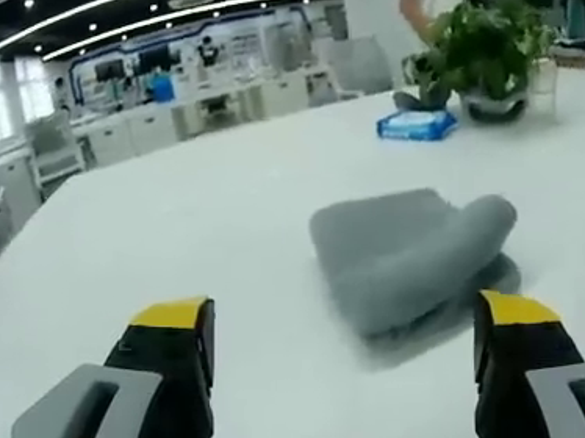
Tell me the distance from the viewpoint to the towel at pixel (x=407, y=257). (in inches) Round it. 11
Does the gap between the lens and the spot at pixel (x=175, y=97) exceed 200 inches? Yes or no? no
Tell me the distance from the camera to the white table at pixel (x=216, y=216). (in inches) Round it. 22
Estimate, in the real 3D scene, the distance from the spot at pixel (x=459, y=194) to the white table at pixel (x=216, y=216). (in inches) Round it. 15
